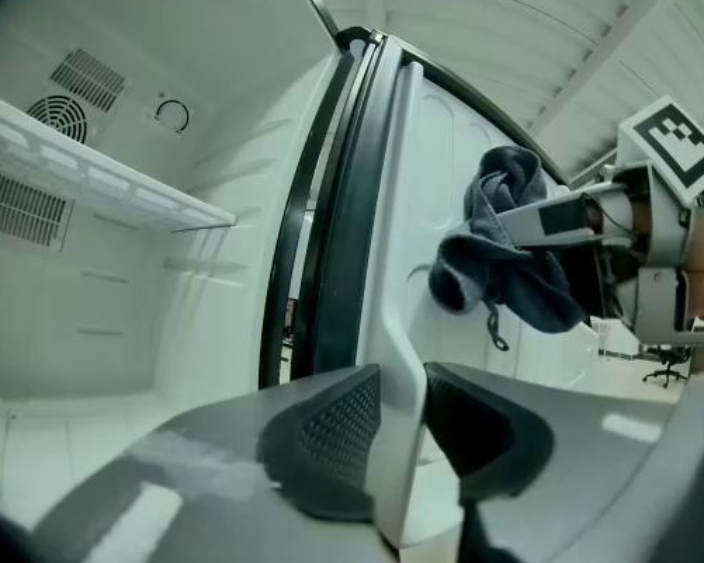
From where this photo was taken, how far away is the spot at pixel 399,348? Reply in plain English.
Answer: It's roughly 0.114 m from the lens.
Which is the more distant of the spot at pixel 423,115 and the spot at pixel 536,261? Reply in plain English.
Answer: That would be the spot at pixel 423,115.
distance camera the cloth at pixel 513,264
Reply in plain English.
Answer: Close to 0.117 m.
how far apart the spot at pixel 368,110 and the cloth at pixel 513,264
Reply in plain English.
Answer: Around 0.152 m.
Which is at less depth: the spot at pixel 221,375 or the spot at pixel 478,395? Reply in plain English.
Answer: That would be the spot at pixel 478,395.
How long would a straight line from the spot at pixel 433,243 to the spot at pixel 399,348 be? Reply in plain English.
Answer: Approximately 0.085 m.
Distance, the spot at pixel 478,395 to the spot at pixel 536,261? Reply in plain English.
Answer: approx 0.101 m
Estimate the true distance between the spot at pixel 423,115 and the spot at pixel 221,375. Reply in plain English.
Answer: The distance is about 0.269 m.
